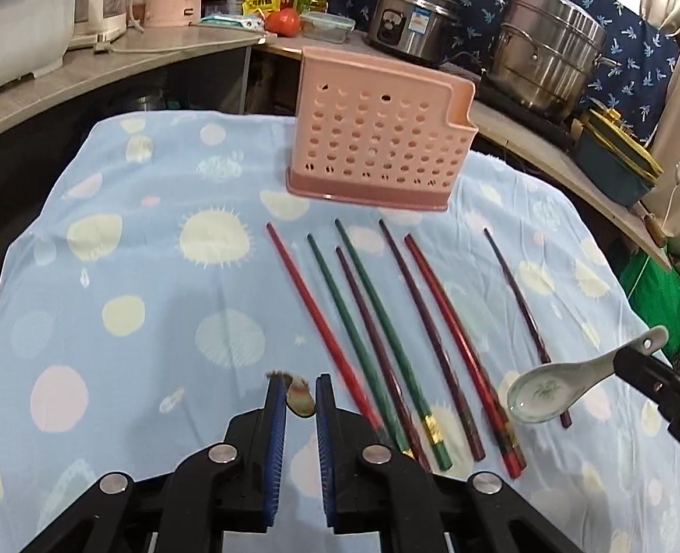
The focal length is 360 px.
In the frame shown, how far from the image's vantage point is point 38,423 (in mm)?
149

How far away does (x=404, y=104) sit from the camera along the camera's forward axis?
0.300 meters

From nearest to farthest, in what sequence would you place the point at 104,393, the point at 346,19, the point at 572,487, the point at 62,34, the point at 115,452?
the point at 115,452
the point at 104,393
the point at 572,487
the point at 62,34
the point at 346,19

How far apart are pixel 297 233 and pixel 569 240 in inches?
15.48

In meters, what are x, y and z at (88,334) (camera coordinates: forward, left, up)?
(0.202, 0.173, -0.039)

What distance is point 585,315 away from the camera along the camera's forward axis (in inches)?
13.56

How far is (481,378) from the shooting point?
257 millimetres

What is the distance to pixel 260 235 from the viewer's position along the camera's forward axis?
306 millimetres

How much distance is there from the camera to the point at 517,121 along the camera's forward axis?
76.8 cm

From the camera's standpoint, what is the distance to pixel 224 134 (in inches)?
15.17

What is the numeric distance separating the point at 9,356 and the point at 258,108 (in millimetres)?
938

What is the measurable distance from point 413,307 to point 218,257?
0.541 feet

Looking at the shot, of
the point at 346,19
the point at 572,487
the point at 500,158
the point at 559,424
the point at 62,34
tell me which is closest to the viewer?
the point at 572,487

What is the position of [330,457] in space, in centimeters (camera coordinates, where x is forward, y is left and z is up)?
(7.8, 0.1, -4.3)

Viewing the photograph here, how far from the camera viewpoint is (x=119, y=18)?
20.28 inches

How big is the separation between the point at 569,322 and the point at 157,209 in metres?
0.432

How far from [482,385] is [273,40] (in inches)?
34.19

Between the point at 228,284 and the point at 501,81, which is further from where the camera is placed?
the point at 501,81

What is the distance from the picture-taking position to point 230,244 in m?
0.291

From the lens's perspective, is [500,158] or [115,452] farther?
[500,158]

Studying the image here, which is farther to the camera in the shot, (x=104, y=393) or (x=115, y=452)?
(x=104, y=393)

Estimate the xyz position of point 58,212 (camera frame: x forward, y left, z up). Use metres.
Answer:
(0.258, 0.263, 0.065)

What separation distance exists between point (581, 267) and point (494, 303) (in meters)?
0.185
